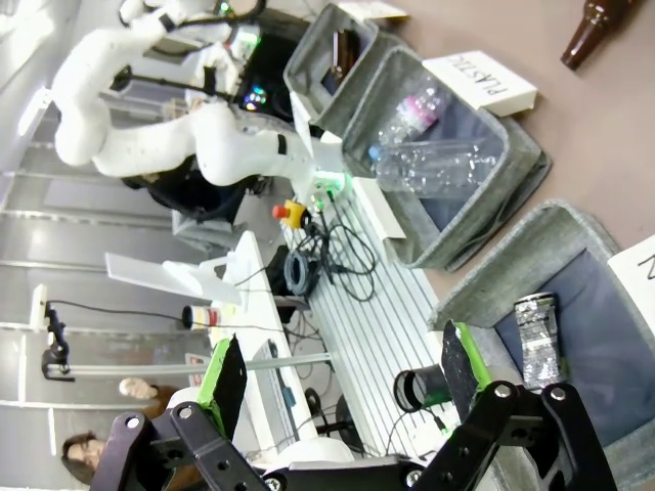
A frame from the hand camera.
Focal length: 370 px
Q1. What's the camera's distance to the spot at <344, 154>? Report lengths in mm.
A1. Approximately 626 mm.

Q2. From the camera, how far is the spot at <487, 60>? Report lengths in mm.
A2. Approximately 433 mm.

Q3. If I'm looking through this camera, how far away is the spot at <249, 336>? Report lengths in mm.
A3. Approximately 1184 mm.

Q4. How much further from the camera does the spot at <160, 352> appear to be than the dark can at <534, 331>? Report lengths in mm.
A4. Approximately 2481 mm.

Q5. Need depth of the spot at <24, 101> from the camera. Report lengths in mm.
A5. Approximately 2770 mm.

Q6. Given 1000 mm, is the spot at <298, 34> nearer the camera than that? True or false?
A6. False.

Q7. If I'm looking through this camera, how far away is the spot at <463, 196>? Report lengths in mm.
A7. Approximately 493 mm.

